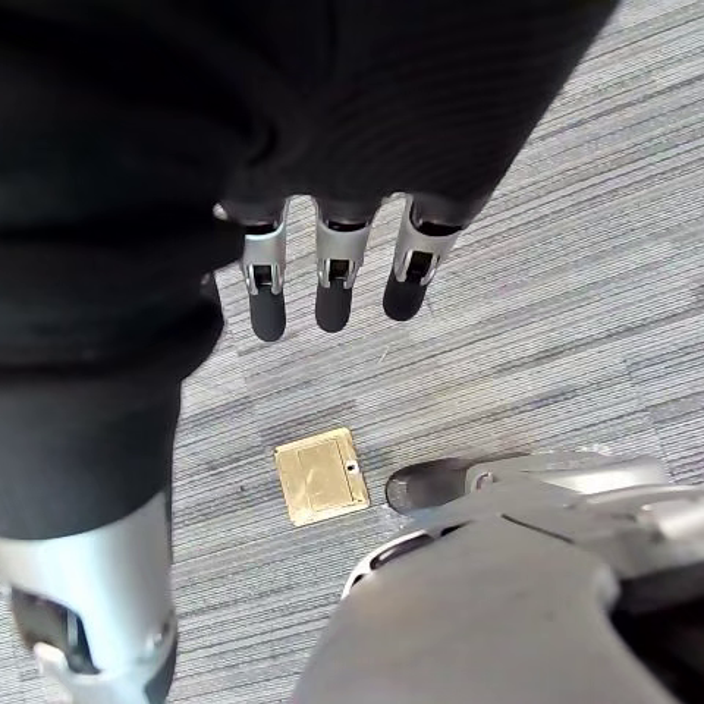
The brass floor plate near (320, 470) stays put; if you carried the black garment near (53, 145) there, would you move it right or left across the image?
right
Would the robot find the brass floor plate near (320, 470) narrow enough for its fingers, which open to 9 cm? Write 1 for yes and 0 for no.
0
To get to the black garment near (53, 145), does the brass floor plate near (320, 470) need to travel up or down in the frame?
up
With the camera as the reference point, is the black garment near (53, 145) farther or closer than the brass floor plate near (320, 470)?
closer
